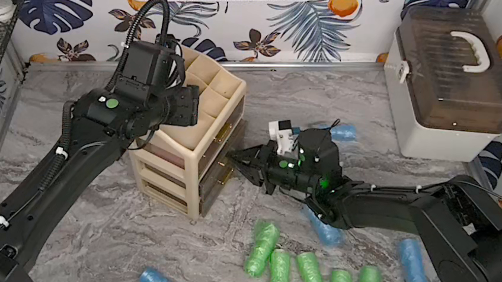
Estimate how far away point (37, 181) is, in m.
0.481
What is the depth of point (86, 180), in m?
0.526
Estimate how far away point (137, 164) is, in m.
0.899
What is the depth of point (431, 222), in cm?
50.6
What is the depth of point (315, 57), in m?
1.284
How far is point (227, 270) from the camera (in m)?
0.884
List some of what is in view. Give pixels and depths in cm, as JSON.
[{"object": "brown lidded storage box", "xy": [450, 76], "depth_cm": 100.6}]
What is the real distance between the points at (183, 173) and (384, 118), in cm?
59.6
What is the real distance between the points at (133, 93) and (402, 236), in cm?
67.3
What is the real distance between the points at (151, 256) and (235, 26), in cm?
64.2
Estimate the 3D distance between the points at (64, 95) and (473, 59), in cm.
99.0
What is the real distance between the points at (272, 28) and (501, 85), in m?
0.549
